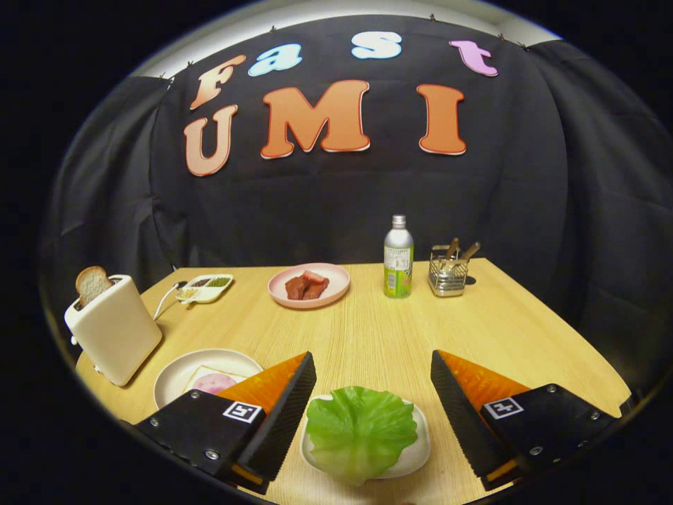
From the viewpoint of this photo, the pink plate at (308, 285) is 54.4 centimetres away.
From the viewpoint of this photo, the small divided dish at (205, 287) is 57.9 centimetres away.
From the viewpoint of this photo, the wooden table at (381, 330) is 38.4 centimetres away.
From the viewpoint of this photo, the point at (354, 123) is 62.8 centimetres away.
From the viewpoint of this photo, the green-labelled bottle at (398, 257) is 44.9 centimetres away.
